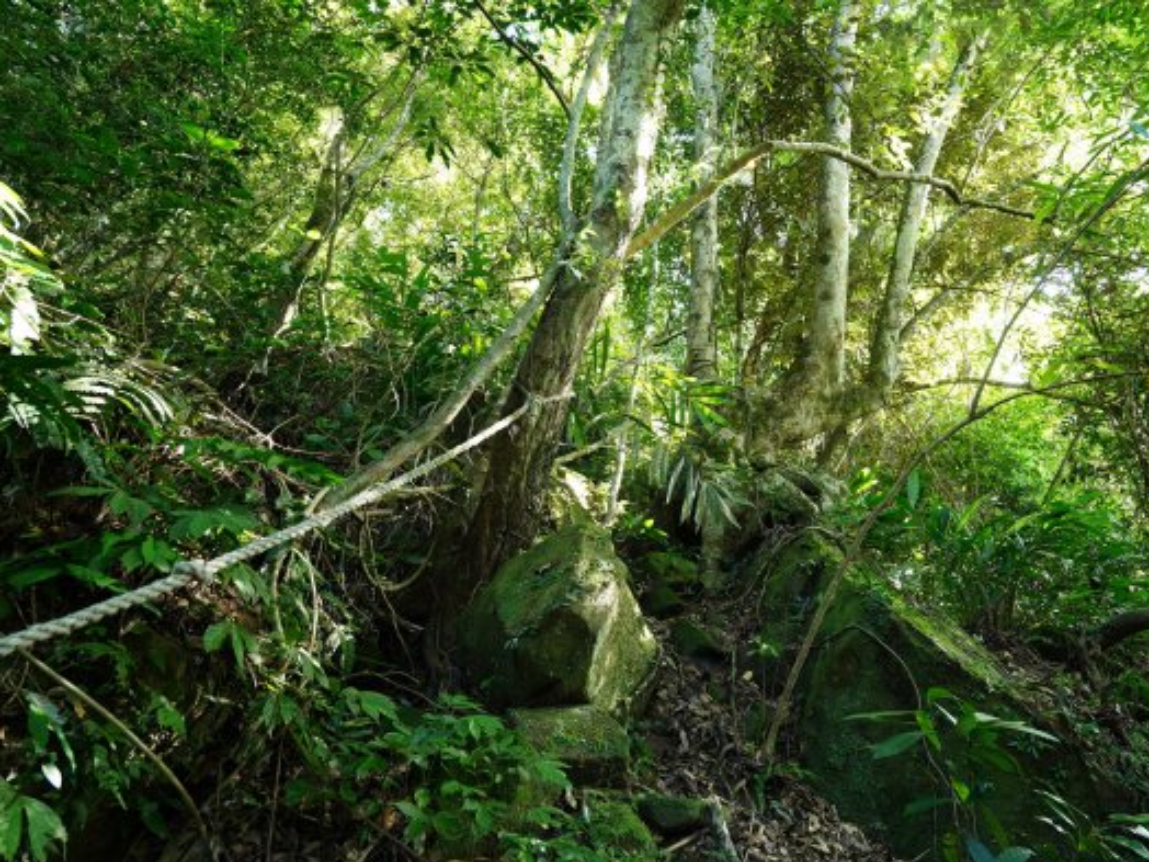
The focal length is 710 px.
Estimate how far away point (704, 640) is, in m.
4.39
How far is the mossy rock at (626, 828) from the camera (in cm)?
265.2
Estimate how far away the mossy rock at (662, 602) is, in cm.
481.6
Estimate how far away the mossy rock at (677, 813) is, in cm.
293.2
